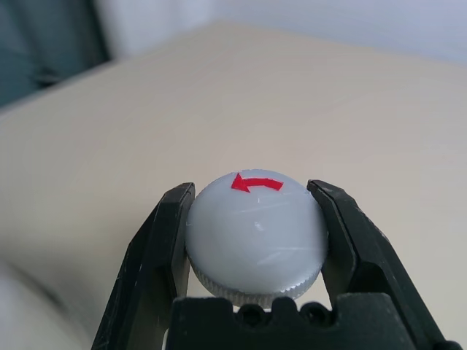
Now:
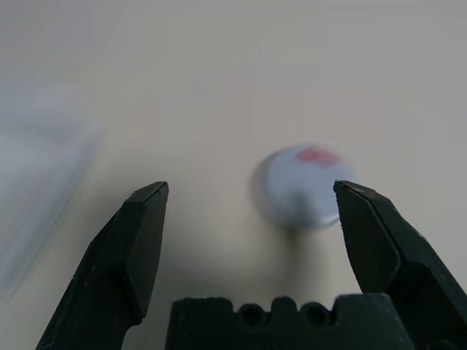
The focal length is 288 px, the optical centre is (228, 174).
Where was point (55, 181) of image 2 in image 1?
out of view
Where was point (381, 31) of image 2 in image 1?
out of view
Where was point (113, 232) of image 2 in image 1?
on the gripper
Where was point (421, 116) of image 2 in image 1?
out of view
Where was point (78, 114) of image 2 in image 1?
out of view
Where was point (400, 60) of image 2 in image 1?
out of view
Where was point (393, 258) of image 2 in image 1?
on the gripper
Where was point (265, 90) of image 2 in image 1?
out of view
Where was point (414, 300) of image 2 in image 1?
on the gripper
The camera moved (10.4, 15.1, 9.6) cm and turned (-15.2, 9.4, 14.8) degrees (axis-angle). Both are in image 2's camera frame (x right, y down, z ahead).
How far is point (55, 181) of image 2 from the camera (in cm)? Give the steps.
Same point in image 1: out of view, so can't triangulate
Estimated depth ≈ 17.1 cm
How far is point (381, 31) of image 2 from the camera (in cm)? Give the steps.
Same point in image 1: out of view, so can't triangulate
Estimated depth ≈ 22.6 cm
